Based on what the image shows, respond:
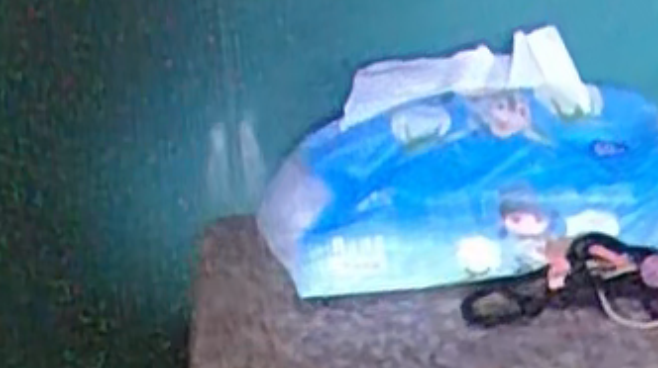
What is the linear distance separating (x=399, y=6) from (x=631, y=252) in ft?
0.807

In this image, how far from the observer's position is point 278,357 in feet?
1.786

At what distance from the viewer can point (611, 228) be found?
56.4cm

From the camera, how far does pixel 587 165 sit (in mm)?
567

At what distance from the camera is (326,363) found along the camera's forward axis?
53.7 cm

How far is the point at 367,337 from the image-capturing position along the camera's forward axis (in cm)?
54.8

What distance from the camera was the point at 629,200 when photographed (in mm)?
567

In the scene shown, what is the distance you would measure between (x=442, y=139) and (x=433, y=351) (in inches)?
3.90

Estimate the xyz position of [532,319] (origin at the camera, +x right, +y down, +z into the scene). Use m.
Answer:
(0.093, 0.062, 0.548)

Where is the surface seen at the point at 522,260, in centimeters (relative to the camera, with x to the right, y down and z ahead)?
(9.0, 3.6, 55.7)

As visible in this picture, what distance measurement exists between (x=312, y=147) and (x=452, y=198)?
2.99 inches

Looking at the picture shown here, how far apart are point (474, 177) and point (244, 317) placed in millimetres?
127

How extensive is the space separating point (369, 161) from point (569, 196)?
0.097 metres

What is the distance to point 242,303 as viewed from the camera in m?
0.575

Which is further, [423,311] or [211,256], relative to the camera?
[211,256]

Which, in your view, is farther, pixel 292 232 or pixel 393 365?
pixel 292 232

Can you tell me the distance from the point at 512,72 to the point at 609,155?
6.2 centimetres

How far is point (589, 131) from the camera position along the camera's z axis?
569 millimetres

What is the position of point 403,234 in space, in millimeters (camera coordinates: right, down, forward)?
(35, 24, 566)

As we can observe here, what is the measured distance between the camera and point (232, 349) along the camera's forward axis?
0.557m
